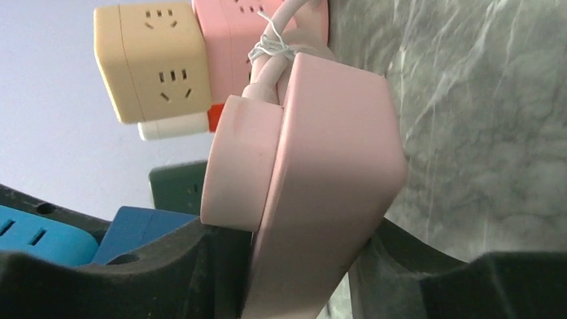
**If this image were rotated a full 360 degrees, on which side of the pink power strip located at <307, 173> would the plug located at <151, 54> be, left or right?**
left

**To wedge a folded napkin into the gap between the pink power strip located at <307, 173> and the plug located at <151, 54>, which side of the plug located at <151, 54> should it go against, from the camera's view: left or right?**
right

**Plotting raw top-origin pixel (x, y) centers on a standard y-up chart, which point sits nearer the chart's bottom, the plug located at <151, 54> or the pink power strip located at <307, 173>?**
the plug

**Sorting by position in the frame with the lowest in the image listed first, which of the plug located at <151, 54> or the pink power strip located at <307, 173> comes first?**
the pink power strip

**If the rule is 'grab the pink power strip located at <307, 173> unless it is closer to the camera than the plug located at <151, 54>', should the pink power strip located at <307, 173> be grabbed?**
no

